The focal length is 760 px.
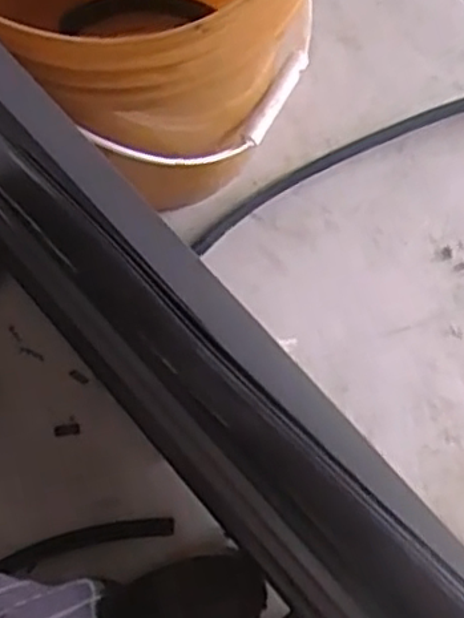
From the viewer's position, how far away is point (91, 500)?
2.655ft

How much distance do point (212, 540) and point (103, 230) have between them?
0.442m

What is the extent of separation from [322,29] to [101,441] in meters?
0.538

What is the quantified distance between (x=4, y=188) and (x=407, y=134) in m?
0.568

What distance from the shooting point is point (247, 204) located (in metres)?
0.855

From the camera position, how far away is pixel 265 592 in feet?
2.457

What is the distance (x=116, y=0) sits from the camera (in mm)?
902

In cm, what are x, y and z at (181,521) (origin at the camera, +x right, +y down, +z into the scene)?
(-5.2, 21.6, 77.6)

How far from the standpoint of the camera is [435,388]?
82.6 centimetres

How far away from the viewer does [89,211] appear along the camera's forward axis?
431 millimetres

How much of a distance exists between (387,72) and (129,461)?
54.2 cm

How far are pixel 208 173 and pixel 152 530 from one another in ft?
1.244

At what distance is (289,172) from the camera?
0.878 m

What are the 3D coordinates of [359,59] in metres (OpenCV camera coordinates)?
(0.151, -0.297, 0.909)

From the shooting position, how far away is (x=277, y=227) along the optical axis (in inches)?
33.64

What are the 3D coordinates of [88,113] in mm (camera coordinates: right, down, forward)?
(-109, -148, 573)

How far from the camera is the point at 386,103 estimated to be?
91.0cm
